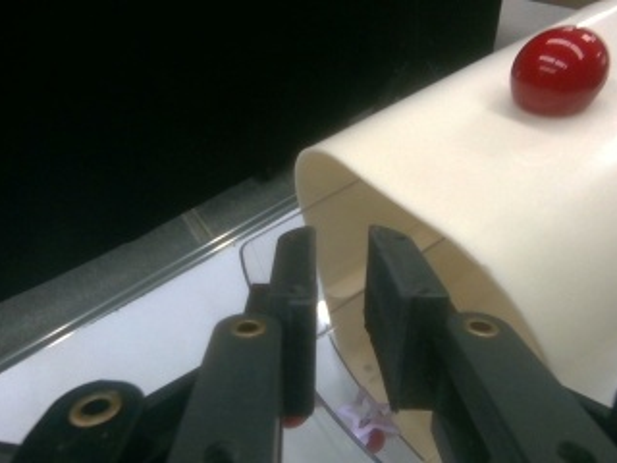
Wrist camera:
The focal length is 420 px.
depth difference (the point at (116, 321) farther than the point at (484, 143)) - 9.8 inches
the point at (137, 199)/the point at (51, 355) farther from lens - the point at (137, 199)
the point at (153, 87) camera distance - 36.9 inches
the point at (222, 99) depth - 41.9 inches
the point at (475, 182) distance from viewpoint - 4.6 inches
